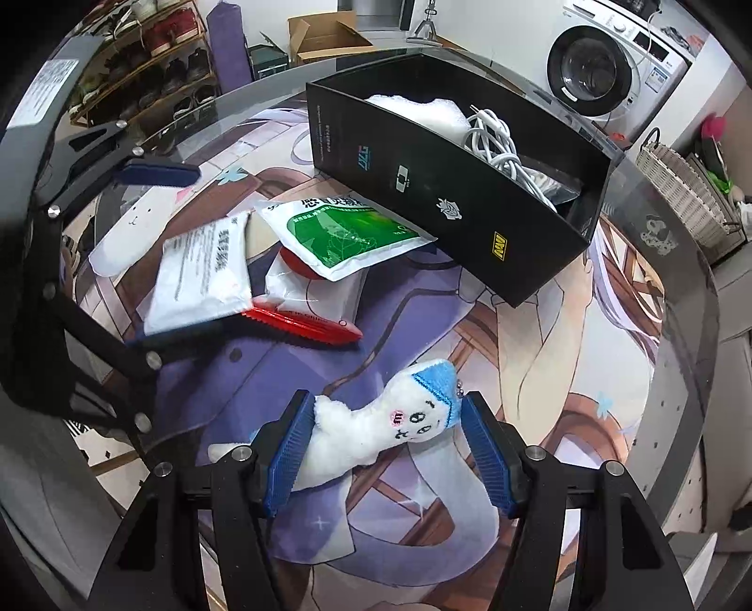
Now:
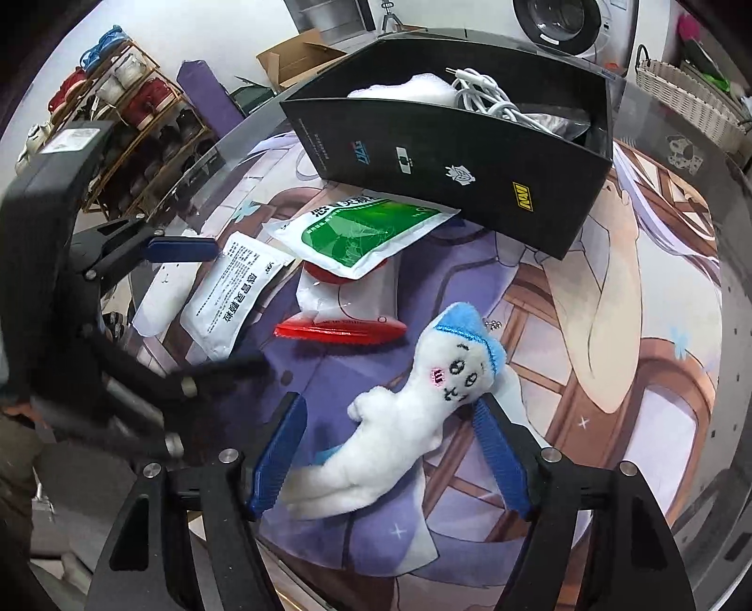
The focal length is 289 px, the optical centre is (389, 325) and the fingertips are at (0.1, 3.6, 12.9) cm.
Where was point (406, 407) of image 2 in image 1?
[359, 431]
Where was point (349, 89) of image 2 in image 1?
[373, 91]
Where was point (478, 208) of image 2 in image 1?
[454, 244]
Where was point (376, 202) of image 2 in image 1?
[362, 209]
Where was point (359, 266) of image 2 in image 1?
[338, 269]
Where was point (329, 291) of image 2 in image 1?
[299, 283]
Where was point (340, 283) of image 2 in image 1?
[312, 278]
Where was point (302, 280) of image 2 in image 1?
[275, 264]
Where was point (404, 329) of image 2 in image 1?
[359, 336]
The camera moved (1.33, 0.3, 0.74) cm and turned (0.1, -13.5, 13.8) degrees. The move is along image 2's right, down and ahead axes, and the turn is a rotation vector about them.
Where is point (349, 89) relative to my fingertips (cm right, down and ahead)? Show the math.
Same point in image 1: (373, 91)
Lens distortion: too large to triangulate
Depth by eye ≈ 14.9 cm
Right of the camera ≈ -2.8 cm
Down from the camera ≈ -16.4 cm
From the fingertips = (right, down, depth) − fingertips = (-2.8, -16.4, 14.9) − (0.1, 3.6, 12.9) = (-2.9, -20.0, 2.0) cm
If I closed now, would that point be between the fingertips? no
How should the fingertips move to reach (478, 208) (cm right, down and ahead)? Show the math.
Same point in image 1: (454, 244)
Lens distortion: too large to triangulate
Depth by eye ≈ 13.9 cm
Right of the camera ≈ 4.7 cm
Down from the camera ≈ -6.2 cm
From the fingertips = (right, down, depth) − fingertips = (4.7, -6.2, 13.9) − (0.1, 3.6, 12.9) = (4.6, -9.8, 1.0) cm
If I closed now, would that point be between the fingertips? no
